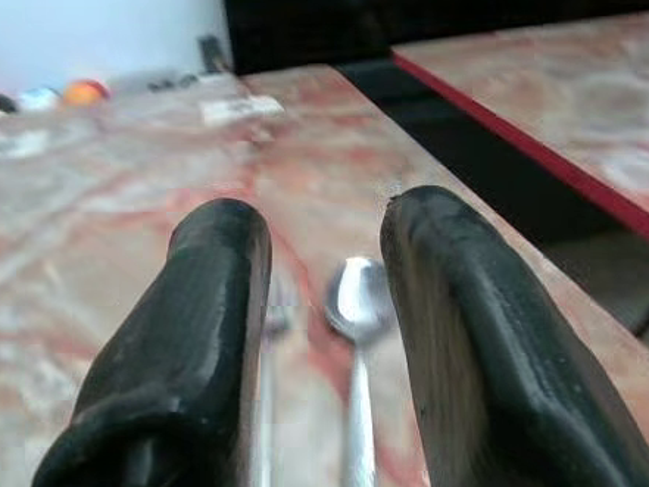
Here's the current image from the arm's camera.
the point at 153,105 distance to camera ... 0.875 meters.
proximity winner the point at 340,473 vs the point at 21,317 ... The point at 340,473.
the point at 632,383 depth estimate ... 0.254 meters.
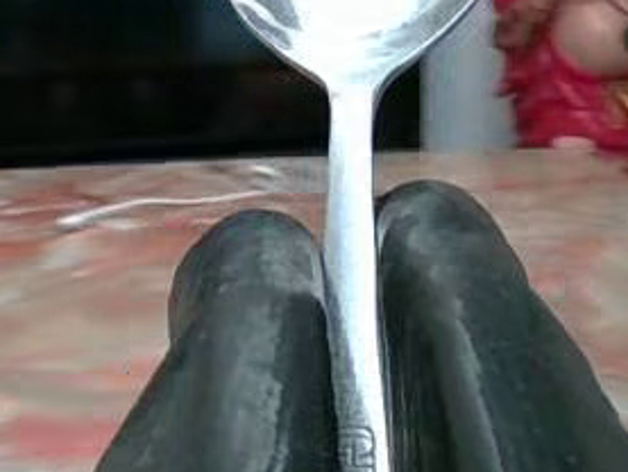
the point at 554,114 distance to camera ... 1.316 meters.
proximity winner the point at 597,173 vs the point at 617,228 ... The point at 617,228.
the point at 119,302 depth estimate ... 0.554 meters.
